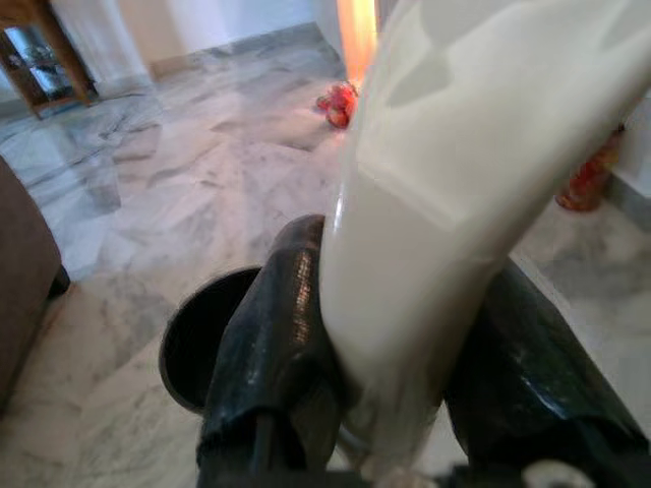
Find the depth of the point at 538,117. Roughly is fine.
=> ~60 mm
From the camera's point of view, which is nearer: the point at 30,405 or the point at 273,216?
=> the point at 30,405
Give the depth of the point at 364,370 relative to the camera. Roughly is fine.
=> ~63 mm
quick q: the point at 624,196 farther from cam than the point at 493,49? Return a boolean.
=> true
What's the distance from my viewpoint to the point at 57,460? Roughly is fine.
=> ~876 mm
Not the pixel distance, the real one: how far is the point at 493,49 from the point at 538,117? Roughly is fine.
=> ~12 mm
How far is the point at 364,370 to the point at 273,216? Roughly is fine.
=> ~1289 mm
